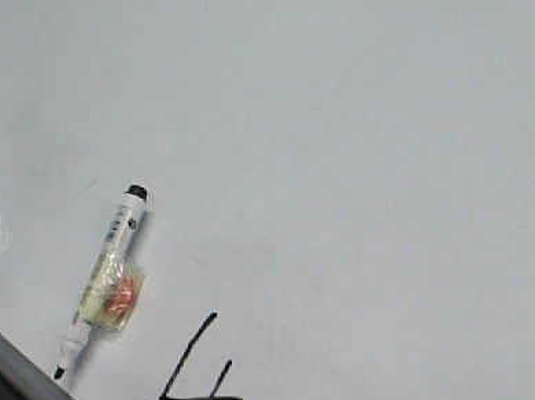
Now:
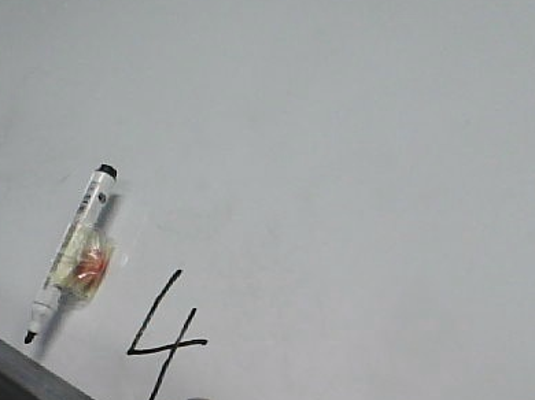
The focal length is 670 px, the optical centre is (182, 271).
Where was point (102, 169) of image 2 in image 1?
[131, 190]
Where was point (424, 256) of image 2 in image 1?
[484, 346]
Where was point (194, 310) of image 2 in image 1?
[229, 362]
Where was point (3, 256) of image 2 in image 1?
[30, 265]
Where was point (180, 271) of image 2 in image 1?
[215, 315]
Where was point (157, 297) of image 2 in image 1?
[190, 341]
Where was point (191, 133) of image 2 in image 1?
[228, 152]
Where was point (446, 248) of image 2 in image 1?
[509, 340]
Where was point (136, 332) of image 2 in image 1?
[168, 376]
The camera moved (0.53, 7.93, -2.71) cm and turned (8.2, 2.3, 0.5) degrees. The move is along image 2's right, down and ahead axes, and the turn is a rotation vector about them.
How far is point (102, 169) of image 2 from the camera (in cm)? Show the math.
Same point in image 1: (131, 190)
Lens distortion: small
Corrected for the turn = (131, 190) rotated by (-8.2, -2.3, -0.5) degrees = (104, 287)
Disparity in y = 287 - 169 = 118 px
Pixels from centre = 287 - 271 = 16 px
Depth = (focal length * move down - pixels from centre * move ahead) / disparity = (670 * 7.93 - 16 * (-2.71)) / 118 = (5313.1 - (-43.36)) / 118 = 5356.46 / 118 = 45.4 cm
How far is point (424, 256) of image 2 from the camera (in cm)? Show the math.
Same point in image 1: (484, 346)
Lens distortion: small
Corrected for the turn = (484, 346) rotated by (-8.2, -2.3, -0.5) degrees = (461, 441)
Disparity in y = 441 - 256 = 185 px
Pixels from centre = 441 - 271 = 170 px
Depth = (focal length * move down - pixels from centre * move ahead) / disparity = (670 * 7.93 - 170 * (-2.71)) / 185 = (5313.1 - (-460.7)) / 185 = 5773.8 / 185 = 31.2 cm
